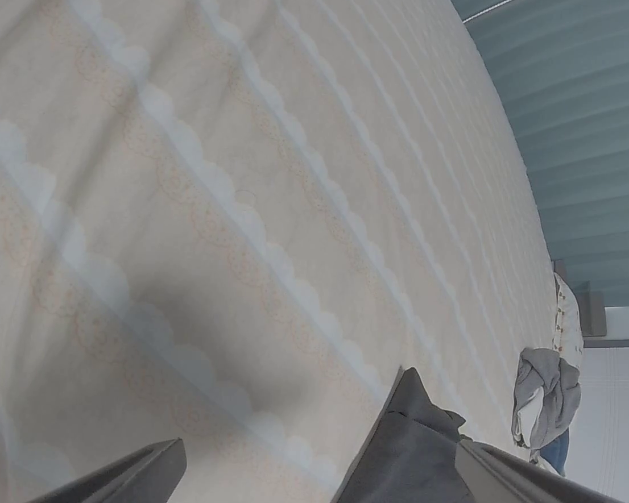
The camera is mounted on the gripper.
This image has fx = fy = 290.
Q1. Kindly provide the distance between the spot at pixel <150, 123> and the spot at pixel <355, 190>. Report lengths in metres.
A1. Roughly 0.151 m in a straight line.

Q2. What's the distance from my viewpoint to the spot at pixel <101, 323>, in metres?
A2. That's 0.107 m.

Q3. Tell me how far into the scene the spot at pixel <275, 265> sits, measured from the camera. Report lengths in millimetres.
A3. The camera is 173 mm from the spot at pixel <275, 265>.

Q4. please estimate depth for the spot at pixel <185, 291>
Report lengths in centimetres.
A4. The spot at pixel <185, 291> sits about 13.5 cm away.

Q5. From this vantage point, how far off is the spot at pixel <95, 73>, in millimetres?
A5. About 121 mm from the camera.

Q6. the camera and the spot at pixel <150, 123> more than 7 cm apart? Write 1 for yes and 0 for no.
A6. 1

